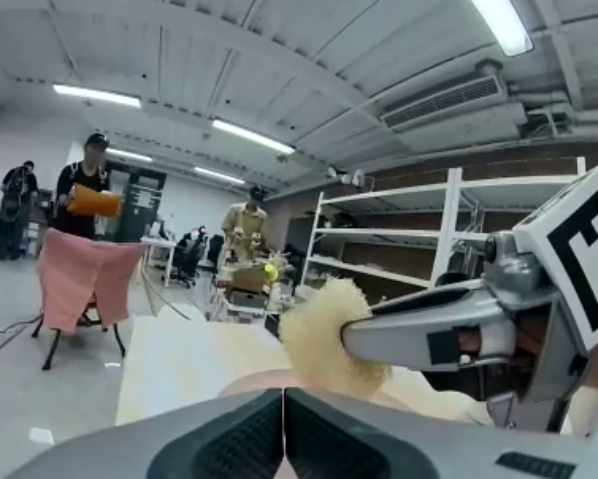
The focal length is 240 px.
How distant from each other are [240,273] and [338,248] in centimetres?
278.1

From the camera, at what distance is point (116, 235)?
454.8 cm

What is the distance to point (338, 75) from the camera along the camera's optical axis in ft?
7.581

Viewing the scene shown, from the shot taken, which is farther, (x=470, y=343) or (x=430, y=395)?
(x=430, y=395)

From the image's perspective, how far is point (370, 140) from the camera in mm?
3389

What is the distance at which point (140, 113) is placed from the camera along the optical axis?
3.533 metres

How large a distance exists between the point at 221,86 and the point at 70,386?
11.142 ft

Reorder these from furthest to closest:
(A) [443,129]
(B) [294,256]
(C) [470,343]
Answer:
(B) [294,256], (A) [443,129], (C) [470,343]

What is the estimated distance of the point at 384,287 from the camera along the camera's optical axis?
273.4cm

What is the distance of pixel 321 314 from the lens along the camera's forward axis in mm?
174

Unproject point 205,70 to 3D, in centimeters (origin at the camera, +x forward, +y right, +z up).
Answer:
(246.6, -106.0, 204.2)

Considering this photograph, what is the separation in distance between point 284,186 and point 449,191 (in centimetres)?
407.2

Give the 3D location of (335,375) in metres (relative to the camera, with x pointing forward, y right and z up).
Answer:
(0.159, 0.028, -0.100)

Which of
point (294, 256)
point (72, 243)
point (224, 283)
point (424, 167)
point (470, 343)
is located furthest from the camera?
point (294, 256)

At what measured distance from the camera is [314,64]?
2.160m

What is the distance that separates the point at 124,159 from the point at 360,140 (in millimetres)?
5017

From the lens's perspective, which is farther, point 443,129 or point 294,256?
point 294,256

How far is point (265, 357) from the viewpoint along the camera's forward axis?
0.385 meters

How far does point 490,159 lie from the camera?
213.6 centimetres

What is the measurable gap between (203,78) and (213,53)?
512mm

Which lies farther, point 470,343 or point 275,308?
point 275,308

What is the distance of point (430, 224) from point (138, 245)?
2806 mm

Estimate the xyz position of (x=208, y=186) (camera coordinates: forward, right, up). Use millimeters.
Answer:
(5260, -2049, 1256)
